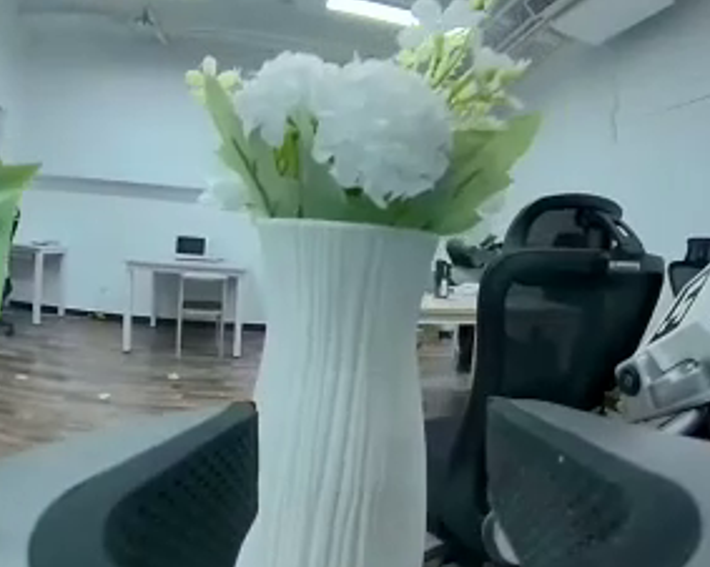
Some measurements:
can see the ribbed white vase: 1
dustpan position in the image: not found
